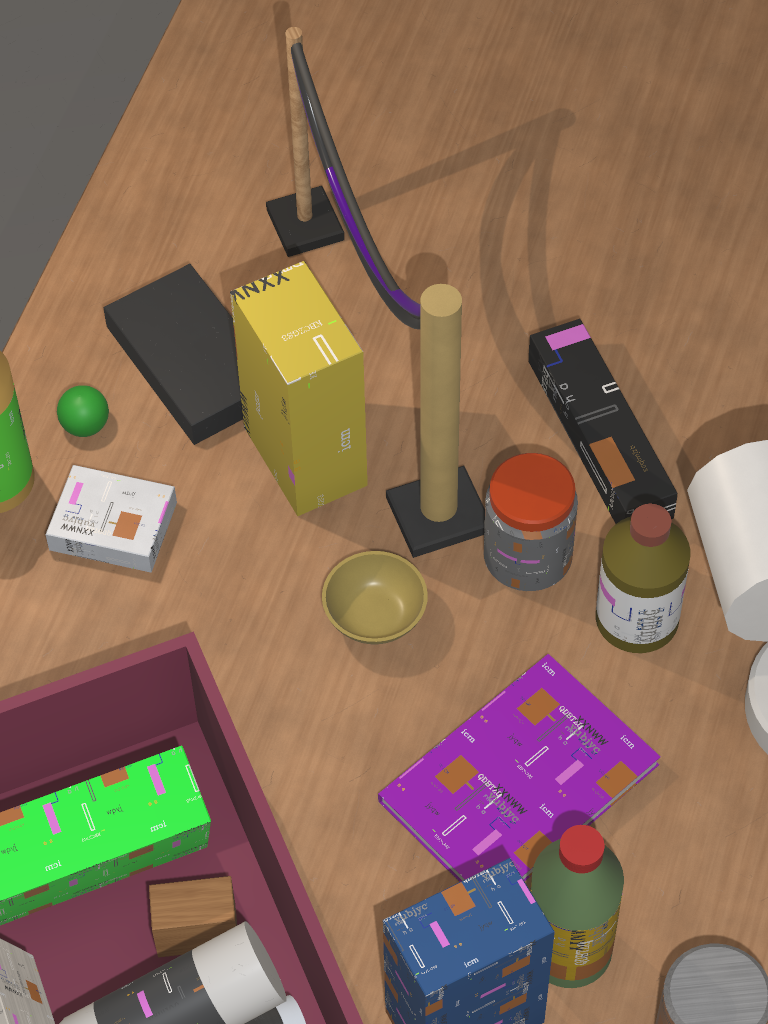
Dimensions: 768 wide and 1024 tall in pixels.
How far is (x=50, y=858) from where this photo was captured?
176.6 cm

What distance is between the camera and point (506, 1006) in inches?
68.28

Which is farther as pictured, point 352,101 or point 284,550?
point 352,101

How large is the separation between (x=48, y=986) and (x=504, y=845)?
1.147ft

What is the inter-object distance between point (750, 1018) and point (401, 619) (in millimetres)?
454

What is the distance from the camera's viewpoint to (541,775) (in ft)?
6.214

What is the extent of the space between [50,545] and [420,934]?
0.524m

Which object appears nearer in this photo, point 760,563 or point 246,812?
point 760,563

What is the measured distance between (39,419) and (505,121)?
51.4 cm

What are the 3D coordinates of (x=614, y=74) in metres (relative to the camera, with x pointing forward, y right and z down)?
(2.296, 0.211, -0.401)

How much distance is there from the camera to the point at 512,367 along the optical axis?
6.948 ft

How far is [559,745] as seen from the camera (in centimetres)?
190.7

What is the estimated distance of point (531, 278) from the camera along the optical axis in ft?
7.116

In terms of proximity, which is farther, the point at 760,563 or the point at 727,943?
the point at 727,943

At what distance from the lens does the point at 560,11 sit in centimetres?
233.9

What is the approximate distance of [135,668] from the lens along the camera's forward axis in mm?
1833

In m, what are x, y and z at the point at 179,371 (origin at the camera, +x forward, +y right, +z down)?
(2.083, -0.170, -0.117)

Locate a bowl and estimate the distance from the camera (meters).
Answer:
[374,597], 1.992 meters
